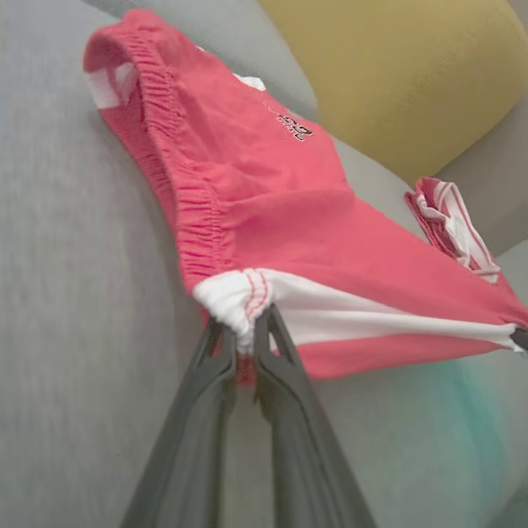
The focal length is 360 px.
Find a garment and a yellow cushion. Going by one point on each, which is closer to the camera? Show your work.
Garment: at (284, 243), depth ~ 18.8 cm
Yellow cushion: at (417, 64), depth ~ 65.2 cm
Depths: 18.8 < 65.2
Answer: garment
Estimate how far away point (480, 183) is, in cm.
83.1
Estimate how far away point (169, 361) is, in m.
0.147
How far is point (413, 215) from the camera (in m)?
0.493
